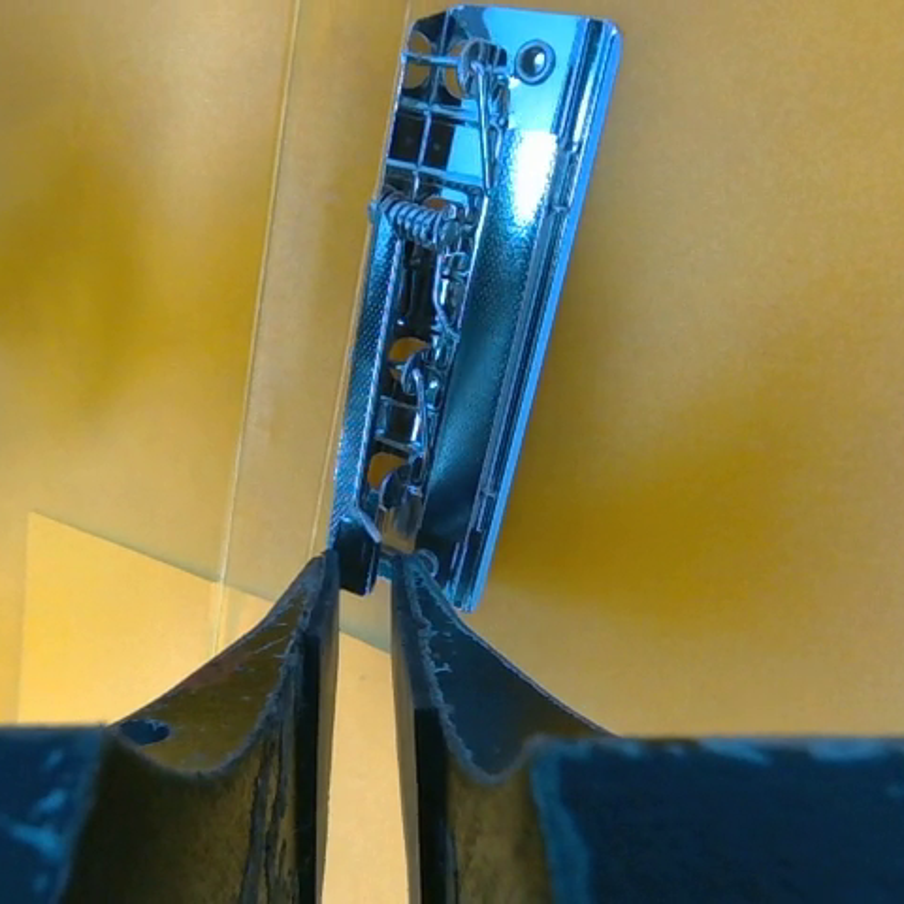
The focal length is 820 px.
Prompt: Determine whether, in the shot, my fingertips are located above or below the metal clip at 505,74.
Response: Below

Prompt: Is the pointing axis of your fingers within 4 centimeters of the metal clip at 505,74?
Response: No

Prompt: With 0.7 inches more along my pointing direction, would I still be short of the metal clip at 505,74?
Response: Yes

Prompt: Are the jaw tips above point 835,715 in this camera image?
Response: Yes

